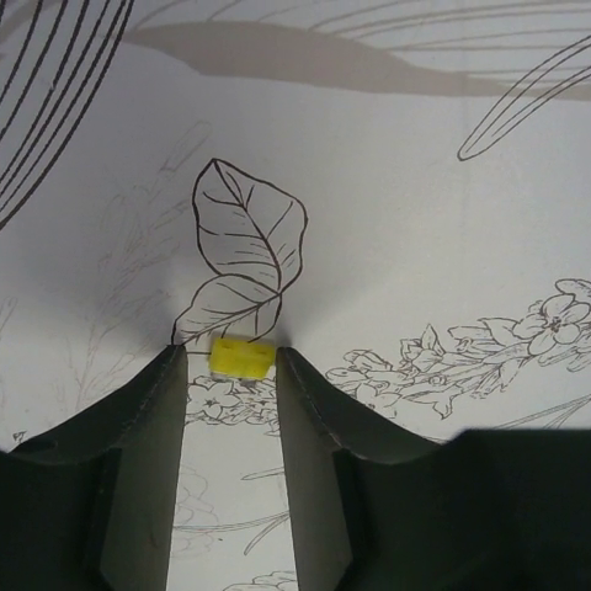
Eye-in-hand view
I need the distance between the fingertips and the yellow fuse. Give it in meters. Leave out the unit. 0.007
